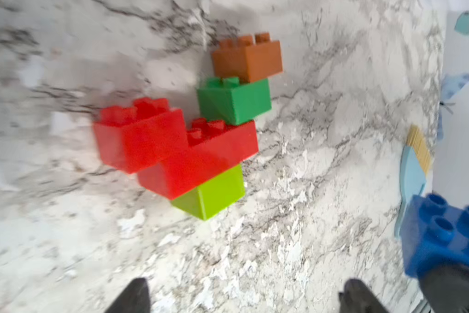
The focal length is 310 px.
In the left-right direction, the blue brick at [443, 233] is displaced from the claw by 7.7 cm to the right.
The distance separating the orange brick at [247, 58] from the fingertips is 11.2 cm.
The gripper's remaining advance to be level with the lime green brick at [222, 189] is 7.1 cm.
The off-center distance of the lime green brick at [222, 189] from the gripper centerline is 1.1 cm to the left.
The approach depth from the fingertips to the blue brick at [443, 233] is about 2.5 cm.
